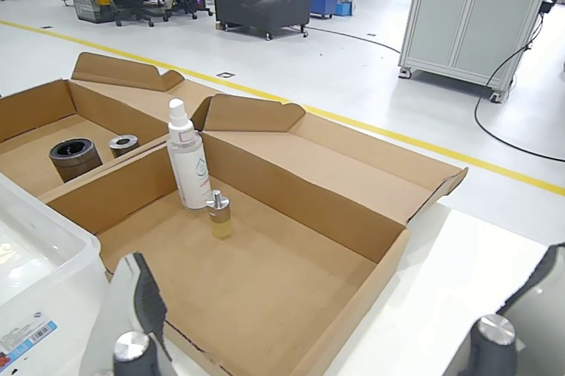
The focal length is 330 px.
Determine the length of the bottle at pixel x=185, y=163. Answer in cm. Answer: 14.2 centimeters
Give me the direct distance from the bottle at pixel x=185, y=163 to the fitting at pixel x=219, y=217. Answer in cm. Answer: 7.6 centimeters
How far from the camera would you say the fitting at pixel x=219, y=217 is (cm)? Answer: 39.8 centimeters
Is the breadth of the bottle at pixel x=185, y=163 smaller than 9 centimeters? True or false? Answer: True
